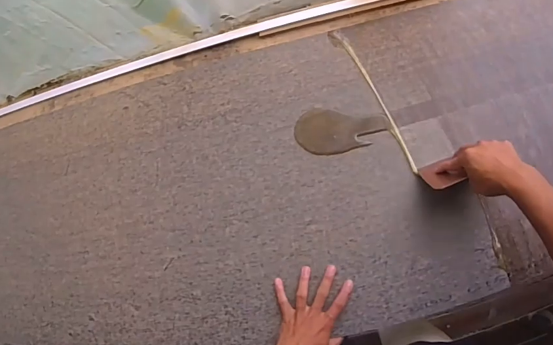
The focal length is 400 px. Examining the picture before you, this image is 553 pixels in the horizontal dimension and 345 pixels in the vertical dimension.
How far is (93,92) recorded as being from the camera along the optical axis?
83.3cm

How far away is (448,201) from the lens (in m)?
0.61

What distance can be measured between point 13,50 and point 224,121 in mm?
502

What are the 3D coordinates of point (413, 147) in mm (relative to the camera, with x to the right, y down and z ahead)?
(226, -38, 644)

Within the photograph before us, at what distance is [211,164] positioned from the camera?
0.72m

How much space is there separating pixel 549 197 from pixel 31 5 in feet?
2.73

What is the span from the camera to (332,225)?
65.0 centimetres

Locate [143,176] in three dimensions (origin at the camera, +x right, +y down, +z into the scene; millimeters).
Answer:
(-256, 17, 754)

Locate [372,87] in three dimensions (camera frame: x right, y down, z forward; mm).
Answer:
(170, -149, 686)

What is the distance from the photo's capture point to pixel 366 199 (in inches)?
25.46

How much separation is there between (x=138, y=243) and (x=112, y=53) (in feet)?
1.30

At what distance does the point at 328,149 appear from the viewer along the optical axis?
681 mm

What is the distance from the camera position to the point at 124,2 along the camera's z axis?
0.61 meters

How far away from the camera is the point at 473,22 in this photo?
65.3cm

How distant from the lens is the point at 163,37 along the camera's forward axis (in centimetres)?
77.7
